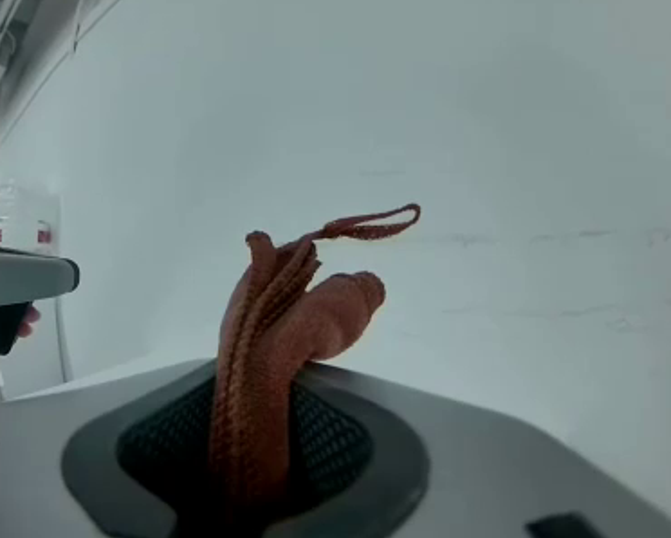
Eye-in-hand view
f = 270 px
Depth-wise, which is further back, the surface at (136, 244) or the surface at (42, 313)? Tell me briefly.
The surface at (42, 313).

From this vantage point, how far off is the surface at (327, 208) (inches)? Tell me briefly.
The camera is 18.1 in from the surface at (327, 208).

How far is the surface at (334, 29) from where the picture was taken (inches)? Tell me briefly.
About 16.4 in.

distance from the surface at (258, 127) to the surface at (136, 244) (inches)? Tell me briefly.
18.8 in

